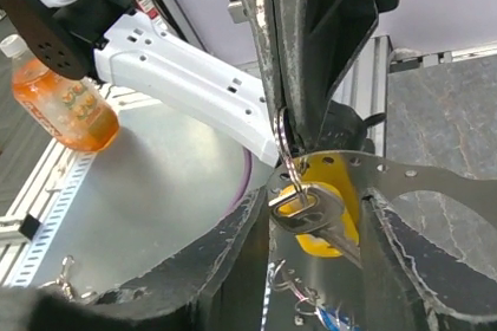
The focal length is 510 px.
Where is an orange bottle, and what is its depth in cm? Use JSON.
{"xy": [65, 103], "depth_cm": 73.0}
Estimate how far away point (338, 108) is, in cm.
48.5
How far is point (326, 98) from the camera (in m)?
0.186
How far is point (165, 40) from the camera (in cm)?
47.7
